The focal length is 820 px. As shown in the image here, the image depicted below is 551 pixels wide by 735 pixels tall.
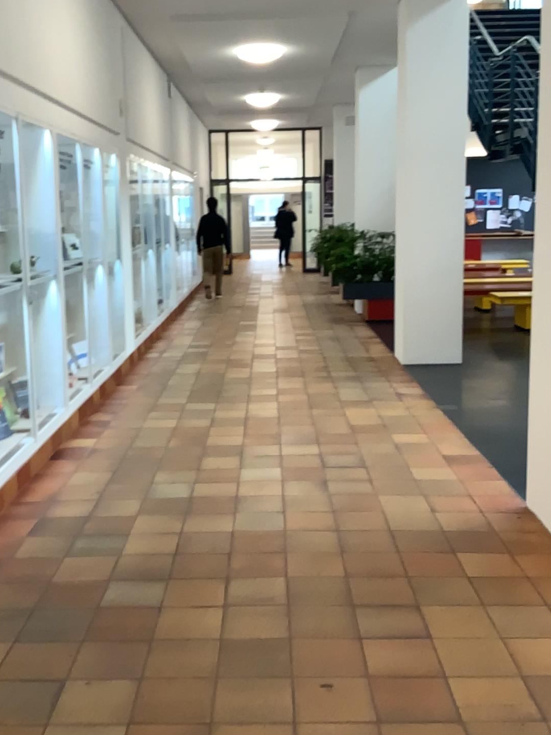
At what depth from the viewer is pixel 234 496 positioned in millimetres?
4436

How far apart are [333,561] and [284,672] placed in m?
0.89

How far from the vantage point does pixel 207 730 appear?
2501 millimetres

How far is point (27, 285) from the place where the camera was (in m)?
4.82

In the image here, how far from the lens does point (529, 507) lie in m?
4.13

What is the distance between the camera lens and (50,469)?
4.89m

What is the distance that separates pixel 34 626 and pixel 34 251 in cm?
251

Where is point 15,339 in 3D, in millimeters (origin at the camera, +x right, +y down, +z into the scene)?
(-1505, -162, 4704)

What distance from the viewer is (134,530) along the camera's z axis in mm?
3995

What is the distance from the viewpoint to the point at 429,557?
368 cm

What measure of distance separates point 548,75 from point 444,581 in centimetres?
224

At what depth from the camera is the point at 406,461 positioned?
4.96 meters

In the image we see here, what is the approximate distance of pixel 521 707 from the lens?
8.57 ft

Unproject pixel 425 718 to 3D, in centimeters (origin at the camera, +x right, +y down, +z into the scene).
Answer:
(45, 106, 255)

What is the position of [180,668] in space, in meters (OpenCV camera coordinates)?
(-0.32, 1.02, 2.83)

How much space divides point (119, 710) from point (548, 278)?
262 cm
